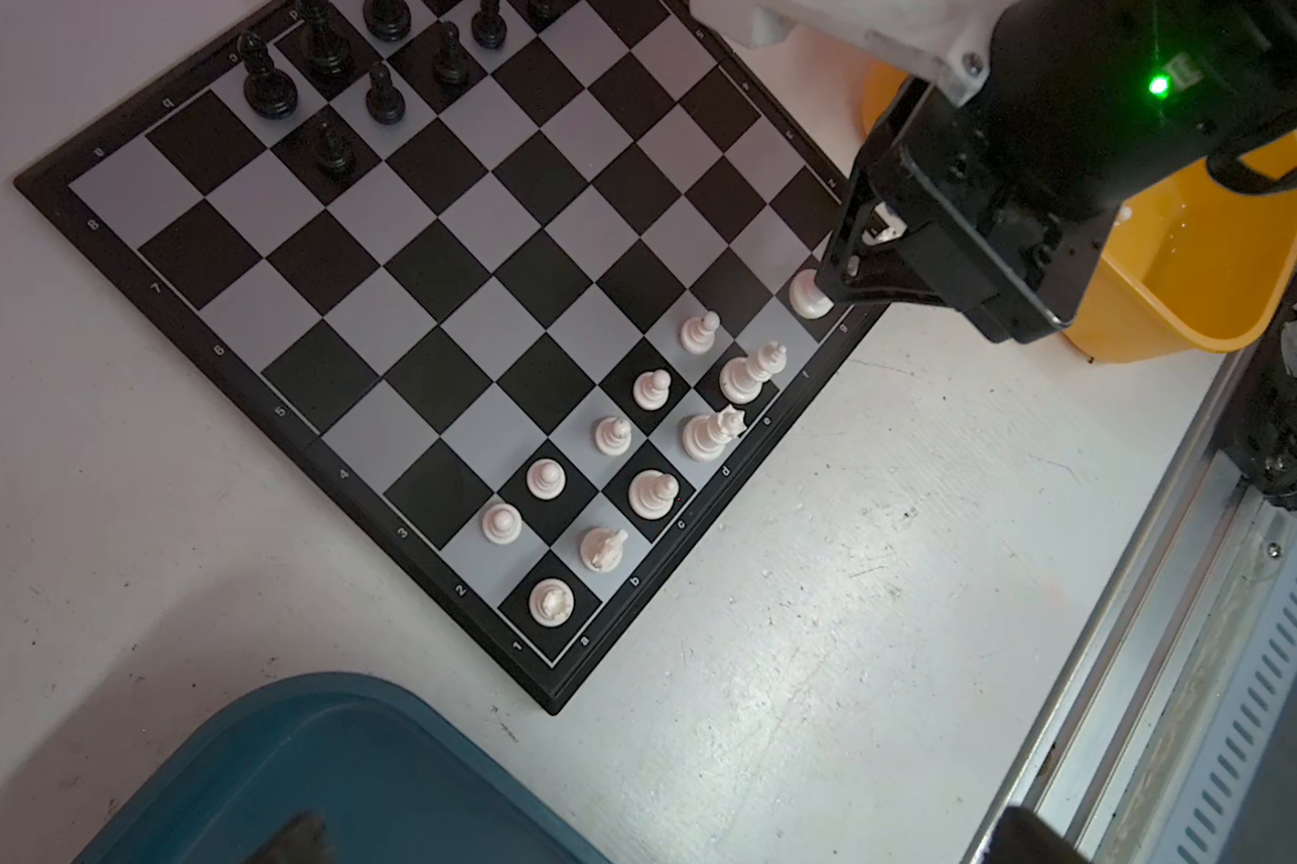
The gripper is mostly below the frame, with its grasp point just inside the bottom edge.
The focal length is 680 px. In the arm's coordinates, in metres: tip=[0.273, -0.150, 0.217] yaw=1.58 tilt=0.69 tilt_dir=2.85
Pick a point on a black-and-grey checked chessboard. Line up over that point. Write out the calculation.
Black-and-grey checked chessboard: at (430, 308)
Going straight down, the gripper lands at: (532, 695)
Offset right in the picture ≈ -0.049 m
Offset up in the picture ≈ 0.150 m
Picture right, in the arm's axes = (cos(yaw), sin(yaw)) = (cos(1.58), sin(1.58)) = (-0.009, 1.000)
Picture up, in the arm's axes = (-sin(yaw), cos(yaw)) = (-1.000, -0.009)
Move = offset right × picture right + offset up × picture up = -0.049 × (-0.009, 1.000) + 0.150 × (-1.000, -0.009) = (-0.150, -0.050) m
Goal = tip + move = (0.273, -0.150) + (-0.150, -0.050) = (0.123, -0.200) m
Length of the move = √((-0.150)² + (-0.050)²) = 0.158 m
Lined up before moving (within 0.02 m)? 0.158 ≥ 0.02, so no
